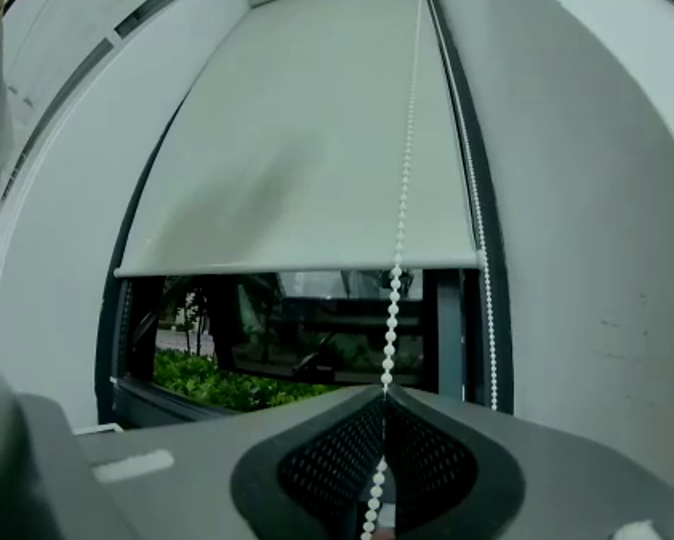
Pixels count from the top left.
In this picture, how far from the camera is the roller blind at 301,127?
0.384 m.

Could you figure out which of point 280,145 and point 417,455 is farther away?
The more distant is point 280,145.

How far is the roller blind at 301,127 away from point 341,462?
The distance is about 0.442 m.

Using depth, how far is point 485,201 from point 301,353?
About 0.588 m, straight-line.

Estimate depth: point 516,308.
0.212 m or so.

